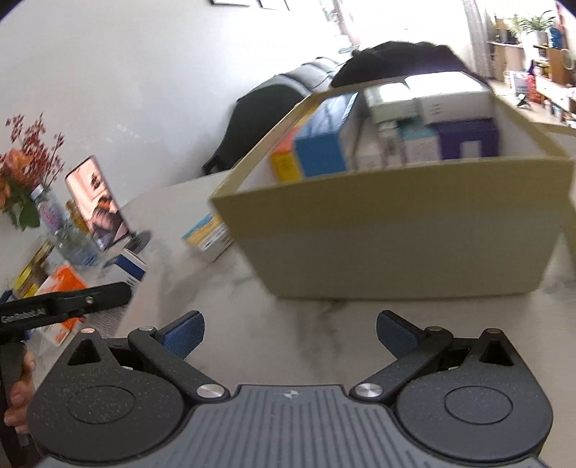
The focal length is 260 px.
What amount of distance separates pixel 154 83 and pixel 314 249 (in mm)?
1053

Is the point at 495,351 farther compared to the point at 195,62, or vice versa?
the point at 195,62

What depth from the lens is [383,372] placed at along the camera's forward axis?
6.4cm

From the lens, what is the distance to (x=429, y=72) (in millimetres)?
658

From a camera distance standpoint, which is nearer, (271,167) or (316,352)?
(316,352)

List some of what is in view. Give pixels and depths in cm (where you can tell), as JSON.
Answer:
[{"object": "cardboard box", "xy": [396, 248], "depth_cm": 16.3}, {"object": "vase", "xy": [50, 211]}]

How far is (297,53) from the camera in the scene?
2007 millimetres

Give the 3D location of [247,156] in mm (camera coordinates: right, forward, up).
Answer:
(-39, 230, 84)

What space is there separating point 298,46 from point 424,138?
101.48 inches

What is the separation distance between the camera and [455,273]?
16.1 cm

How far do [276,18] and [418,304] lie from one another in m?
2.504

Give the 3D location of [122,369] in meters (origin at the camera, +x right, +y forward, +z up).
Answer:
(-0.046, 0.058, -0.033)

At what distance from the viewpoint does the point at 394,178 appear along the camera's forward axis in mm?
130

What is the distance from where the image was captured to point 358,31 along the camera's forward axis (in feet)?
10.238

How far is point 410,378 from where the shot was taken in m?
0.061

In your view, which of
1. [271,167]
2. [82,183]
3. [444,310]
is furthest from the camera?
[82,183]

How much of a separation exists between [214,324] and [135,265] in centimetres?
10.3

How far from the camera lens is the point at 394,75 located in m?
0.707
